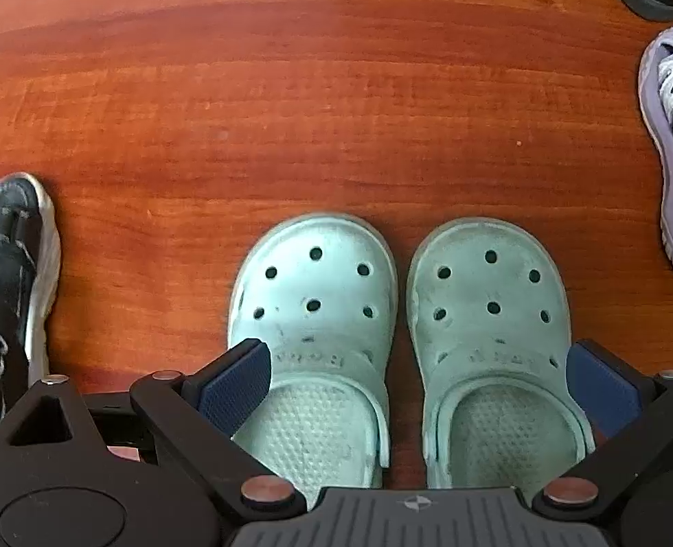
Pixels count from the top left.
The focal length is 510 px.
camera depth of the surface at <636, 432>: 72 mm
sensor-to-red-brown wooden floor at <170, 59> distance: 332 mm
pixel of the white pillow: no white pillow in view
